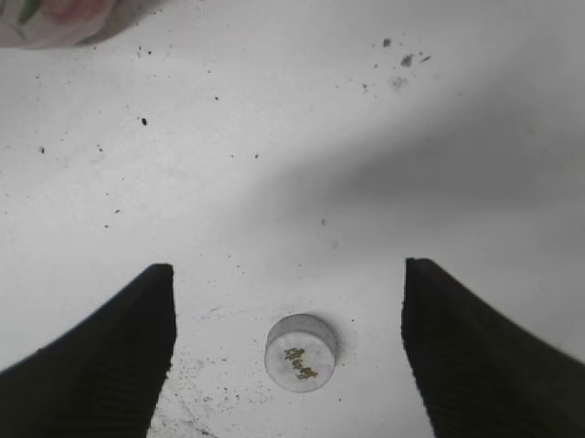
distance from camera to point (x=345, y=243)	17.6 centimeters.
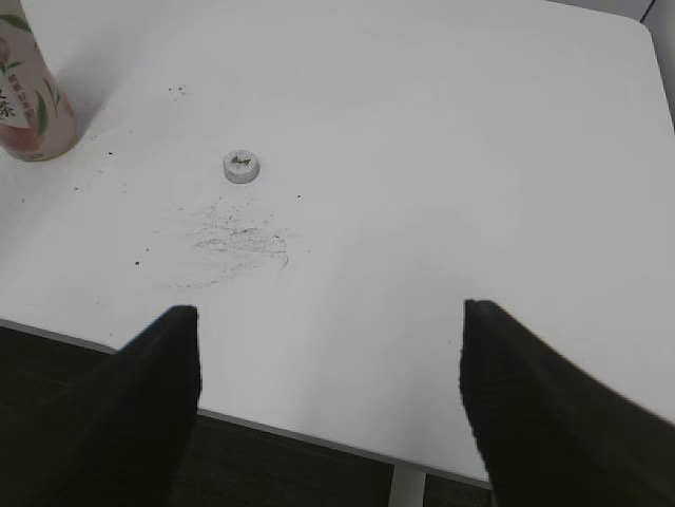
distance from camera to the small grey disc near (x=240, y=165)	44.6 centimeters.
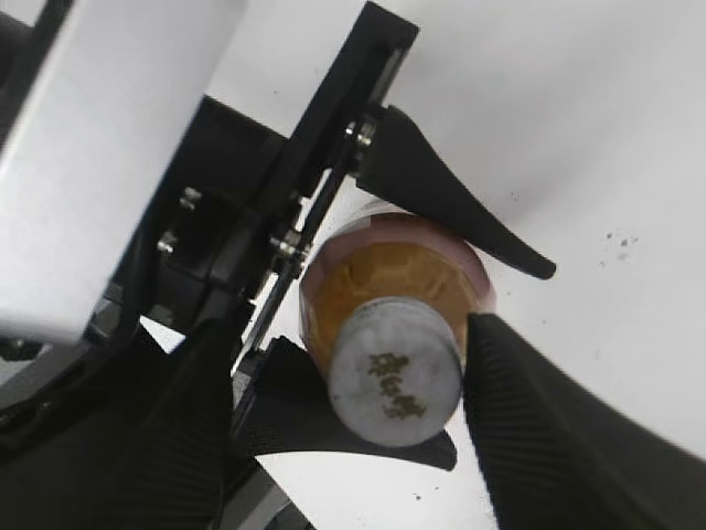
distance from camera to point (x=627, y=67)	30.2 centimeters.
